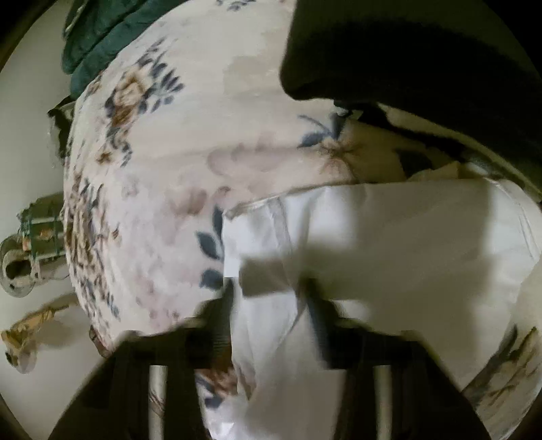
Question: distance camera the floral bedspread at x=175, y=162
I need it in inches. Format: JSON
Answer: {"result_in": 6.9}

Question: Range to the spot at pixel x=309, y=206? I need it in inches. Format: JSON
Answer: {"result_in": 5.1}

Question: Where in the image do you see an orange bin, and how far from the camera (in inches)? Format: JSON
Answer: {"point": null, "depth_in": null}

